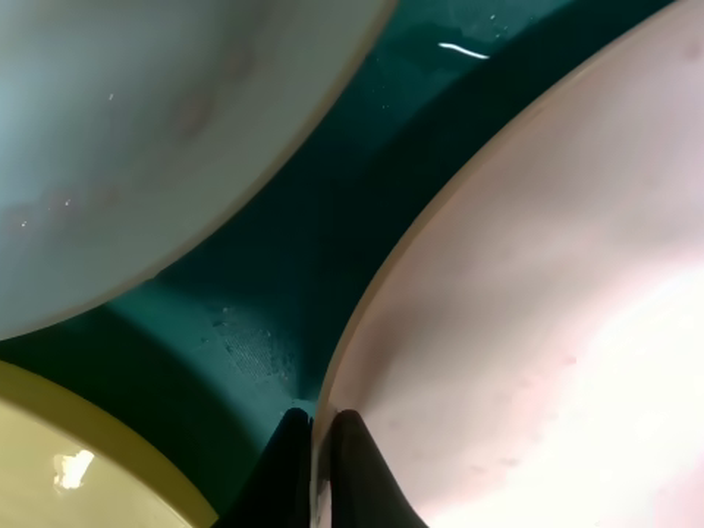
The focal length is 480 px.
Is the camera more than 5.6 centimeters away from the spot at (173, 401)? (yes/no)
Answer: Yes.
Please tell me the depth of the spot at (651, 128) as seen from the camera. Tell me briefly.
Answer: 8.3 centimeters, roughly.
how far is the spot at (566, 314) from the spot at (433, 47) in real life
Tell me briefly.
Answer: They're about 5.6 centimeters apart.
Could you estimate how far the spot at (566, 314) is from the camera? Tell me briefly.
Answer: About 9.6 centimeters from the camera.
Pick the farther one: the spot at (261, 329) or the spot at (433, 47). Tell me briefly.
Answer: The spot at (261, 329) sits farther back.
Camera distance of the spot at (137, 47)? Tell me briefly.
Answer: The camera is 7.1 centimeters from the spot at (137, 47).
Tell me the distance between the spot at (651, 128) and the spot at (175, 24). Tell me briefly.
Answer: My estimate is 7.9 centimeters.
The spot at (175, 24): more than 13 centimeters from the lens or not? (yes/no)
Answer: No.
